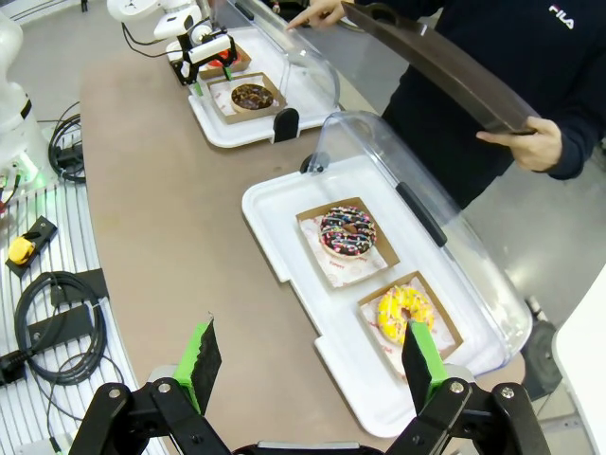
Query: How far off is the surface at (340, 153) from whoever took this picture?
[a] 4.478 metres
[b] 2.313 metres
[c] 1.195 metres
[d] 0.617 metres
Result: d
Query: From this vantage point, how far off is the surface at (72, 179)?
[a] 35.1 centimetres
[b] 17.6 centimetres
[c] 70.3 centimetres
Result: c
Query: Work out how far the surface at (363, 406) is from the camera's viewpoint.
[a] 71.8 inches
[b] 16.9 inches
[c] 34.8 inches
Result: b
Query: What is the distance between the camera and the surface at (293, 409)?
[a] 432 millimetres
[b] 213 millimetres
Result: a
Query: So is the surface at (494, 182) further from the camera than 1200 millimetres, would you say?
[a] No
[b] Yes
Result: b
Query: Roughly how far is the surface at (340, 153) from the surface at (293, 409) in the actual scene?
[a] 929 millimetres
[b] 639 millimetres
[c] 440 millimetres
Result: c
